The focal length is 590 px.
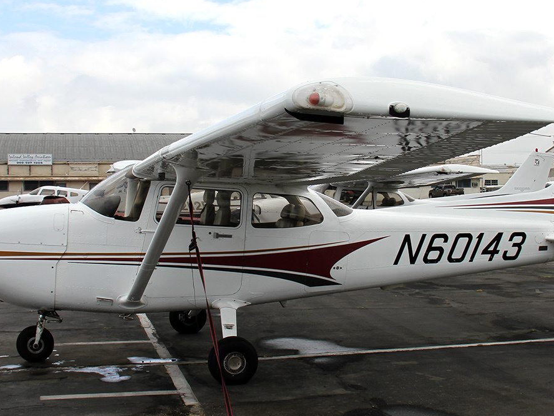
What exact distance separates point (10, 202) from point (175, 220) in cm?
3244

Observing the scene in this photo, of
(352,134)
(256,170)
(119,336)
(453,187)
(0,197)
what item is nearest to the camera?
(352,134)

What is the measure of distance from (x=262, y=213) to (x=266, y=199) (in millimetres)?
168

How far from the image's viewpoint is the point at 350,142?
4803 millimetres

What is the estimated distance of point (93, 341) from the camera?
7.78 m

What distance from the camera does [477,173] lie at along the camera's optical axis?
25.1m

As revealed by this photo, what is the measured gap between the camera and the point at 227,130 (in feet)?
14.1

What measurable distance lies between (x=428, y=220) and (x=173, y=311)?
3.22 meters

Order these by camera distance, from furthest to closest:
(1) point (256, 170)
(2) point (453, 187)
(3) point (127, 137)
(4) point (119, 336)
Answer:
(3) point (127, 137) → (2) point (453, 187) → (4) point (119, 336) → (1) point (256, 170)

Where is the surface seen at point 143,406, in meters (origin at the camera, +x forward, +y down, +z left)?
(5.33, 1.80, 1.20)

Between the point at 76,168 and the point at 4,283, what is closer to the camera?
the point at 4,283

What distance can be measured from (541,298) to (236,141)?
8176 mm

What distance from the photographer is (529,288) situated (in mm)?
11670

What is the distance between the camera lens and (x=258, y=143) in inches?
190

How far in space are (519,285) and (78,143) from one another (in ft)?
211

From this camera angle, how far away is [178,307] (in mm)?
6485

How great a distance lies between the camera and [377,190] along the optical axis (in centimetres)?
1747

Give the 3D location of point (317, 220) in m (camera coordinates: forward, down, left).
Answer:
(6.91, 0.14, -0.47)

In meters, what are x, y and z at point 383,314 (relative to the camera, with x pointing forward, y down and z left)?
(9.53, 1.74, -1.74)

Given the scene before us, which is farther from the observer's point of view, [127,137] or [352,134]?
[127,137]

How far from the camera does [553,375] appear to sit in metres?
6.18

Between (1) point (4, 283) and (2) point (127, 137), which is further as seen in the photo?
(2) point (127, 137)

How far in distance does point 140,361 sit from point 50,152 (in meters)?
65.3
